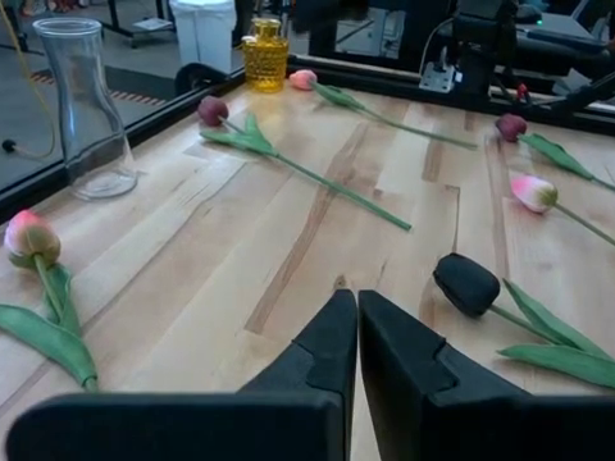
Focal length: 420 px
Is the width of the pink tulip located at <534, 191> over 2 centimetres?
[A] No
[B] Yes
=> [B]
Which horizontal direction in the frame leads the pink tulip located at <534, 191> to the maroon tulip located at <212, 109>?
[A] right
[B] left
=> [B]
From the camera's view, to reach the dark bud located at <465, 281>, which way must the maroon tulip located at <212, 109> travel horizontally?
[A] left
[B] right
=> [B]
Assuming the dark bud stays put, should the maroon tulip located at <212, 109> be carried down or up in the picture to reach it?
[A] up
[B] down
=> [B]
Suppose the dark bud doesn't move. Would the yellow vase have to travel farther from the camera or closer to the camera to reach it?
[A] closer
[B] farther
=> [A]
